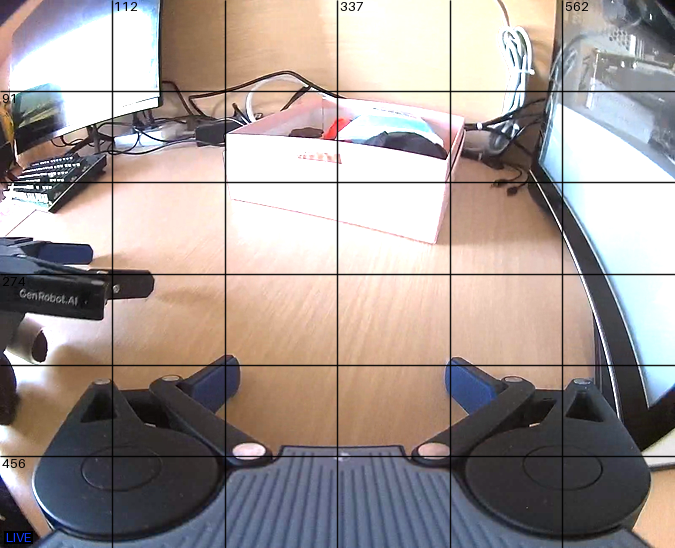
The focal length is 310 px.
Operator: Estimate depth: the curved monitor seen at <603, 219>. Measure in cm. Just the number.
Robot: 17.5
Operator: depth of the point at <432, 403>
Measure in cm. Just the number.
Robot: 13.6
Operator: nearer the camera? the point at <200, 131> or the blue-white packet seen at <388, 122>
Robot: blue-white packet seen at <388, 122>
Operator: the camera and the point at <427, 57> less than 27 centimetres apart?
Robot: no
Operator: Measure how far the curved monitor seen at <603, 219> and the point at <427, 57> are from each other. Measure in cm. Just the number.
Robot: 33.7
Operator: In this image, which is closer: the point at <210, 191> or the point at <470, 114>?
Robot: point at <210, 191>
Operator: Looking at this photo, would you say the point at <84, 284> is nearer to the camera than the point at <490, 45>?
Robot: yes
